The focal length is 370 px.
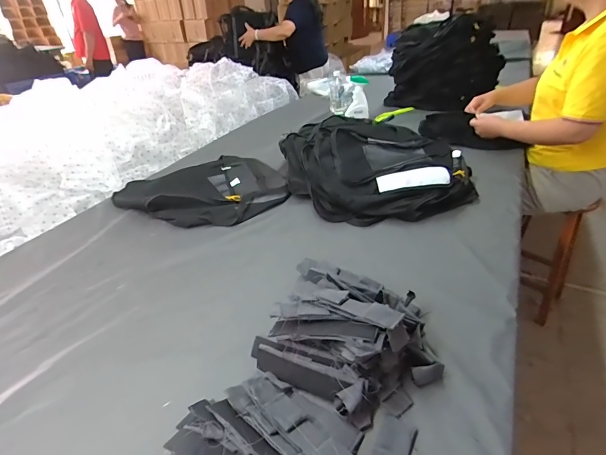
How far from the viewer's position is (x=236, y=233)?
1015 mm

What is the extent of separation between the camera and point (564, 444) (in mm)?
1220

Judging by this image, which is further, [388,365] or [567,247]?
[567,247]

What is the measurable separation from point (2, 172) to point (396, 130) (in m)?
1.52

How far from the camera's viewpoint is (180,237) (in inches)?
40.41

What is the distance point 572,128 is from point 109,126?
65.24 inches

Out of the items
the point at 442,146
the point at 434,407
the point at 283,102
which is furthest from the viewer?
the point at 283,102

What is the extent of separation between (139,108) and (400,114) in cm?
136.0

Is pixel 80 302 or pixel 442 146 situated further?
pixel 442 146

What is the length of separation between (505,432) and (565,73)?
133.5 centimetres

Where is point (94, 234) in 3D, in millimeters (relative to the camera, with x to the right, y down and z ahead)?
(-627, 21, 1102)

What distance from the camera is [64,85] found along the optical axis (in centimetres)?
190.9

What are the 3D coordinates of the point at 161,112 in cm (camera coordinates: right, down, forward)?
(-72.5, -58.7, 187.7)

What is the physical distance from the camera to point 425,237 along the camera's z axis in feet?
3.29

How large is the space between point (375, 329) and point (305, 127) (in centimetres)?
110.3

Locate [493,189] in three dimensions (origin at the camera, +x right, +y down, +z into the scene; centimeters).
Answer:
(57.5, -11.4, 110.7)

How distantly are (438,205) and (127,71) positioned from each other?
7.466 feet

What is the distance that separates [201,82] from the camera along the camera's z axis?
221.4 cm

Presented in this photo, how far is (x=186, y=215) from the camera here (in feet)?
3.59

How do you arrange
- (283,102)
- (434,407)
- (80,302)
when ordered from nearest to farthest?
(434,407) → (80,302) → (283,102)

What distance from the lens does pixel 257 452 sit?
0.48 meters

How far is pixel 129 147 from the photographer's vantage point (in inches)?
61.09

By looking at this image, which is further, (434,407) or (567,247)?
(567,247)
